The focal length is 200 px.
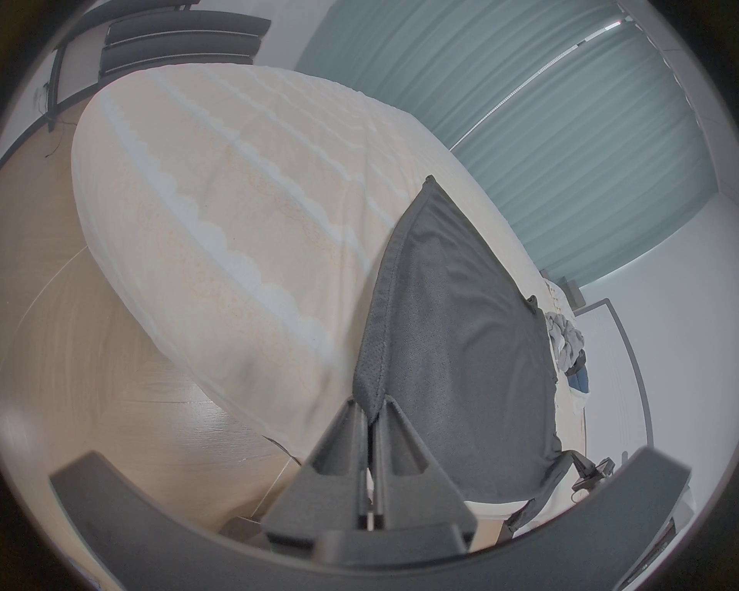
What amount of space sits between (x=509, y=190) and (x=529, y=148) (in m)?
0.352

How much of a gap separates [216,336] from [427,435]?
14.4cm

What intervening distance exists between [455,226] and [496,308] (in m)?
0.147

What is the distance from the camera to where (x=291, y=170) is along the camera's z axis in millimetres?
150

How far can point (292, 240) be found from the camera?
12.5 centimetres

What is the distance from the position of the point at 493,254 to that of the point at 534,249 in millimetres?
1627

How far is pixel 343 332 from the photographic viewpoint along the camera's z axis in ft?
0.398

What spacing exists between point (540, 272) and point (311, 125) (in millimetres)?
2187

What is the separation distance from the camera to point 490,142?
1.048 meters

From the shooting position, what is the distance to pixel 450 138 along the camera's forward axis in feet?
3.763

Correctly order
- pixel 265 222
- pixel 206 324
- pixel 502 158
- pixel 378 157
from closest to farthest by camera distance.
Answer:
pixel 206 324 < pixel 265 222 < pixel 378 157 < pixel 502 158

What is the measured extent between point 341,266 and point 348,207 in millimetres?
67

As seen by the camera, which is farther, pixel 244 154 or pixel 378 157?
pixel 378 157

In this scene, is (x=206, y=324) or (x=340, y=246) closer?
(x=206, y=324)

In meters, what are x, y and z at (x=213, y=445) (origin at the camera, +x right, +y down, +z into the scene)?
(-0.334, 0.322, 0.296)

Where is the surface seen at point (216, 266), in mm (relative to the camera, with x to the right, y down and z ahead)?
(-83, -16, 92)

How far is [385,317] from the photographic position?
123 millimetres

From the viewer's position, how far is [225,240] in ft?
0.324

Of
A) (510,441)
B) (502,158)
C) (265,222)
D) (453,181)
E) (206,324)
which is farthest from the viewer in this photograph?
(502,158)

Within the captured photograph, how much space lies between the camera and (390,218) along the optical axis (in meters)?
0.207

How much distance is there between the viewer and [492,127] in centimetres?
97.2

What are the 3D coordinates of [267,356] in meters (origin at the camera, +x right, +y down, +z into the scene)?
(-0.053, 0.032, 0.095)

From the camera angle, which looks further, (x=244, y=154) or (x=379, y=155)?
(x=379, y=155)
